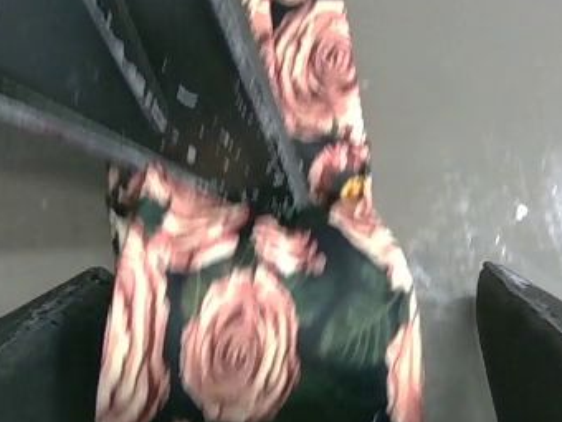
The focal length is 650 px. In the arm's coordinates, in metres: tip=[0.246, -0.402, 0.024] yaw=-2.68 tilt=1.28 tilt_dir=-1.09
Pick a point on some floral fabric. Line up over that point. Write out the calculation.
Floral fabric: at (265, 335)
Going straight down, the gripper lands at: (293, 282)
Error right in the image ≈ -0.001 m
Error up in the image ≈ -0.021 m
Image right, in the arm's axes = (cos(yaw), sin(yaw)) = (cos(-2.68), sin(-2.68)) = (-0.895, -0.445)
Image up, in the arm's axes = (-sin(yaw), cos(yaw)) = (0.445, -0.895)
Move = error right × image right + error up × image up = -0.001 × (-0.895, -0.445) + (-0.021) × (0.445, -0.895) = (-0.008, 0.019) m
Goal = tip + move = (0.246, -0.402) + (-0.008, 0.019) = (0.238, -0.383) m
Length of the move = √((-0.008)² + 0.019²) = 0.021 m
Already lined up (within 0.02 m)? 0.021 ≥ 0.02, so no
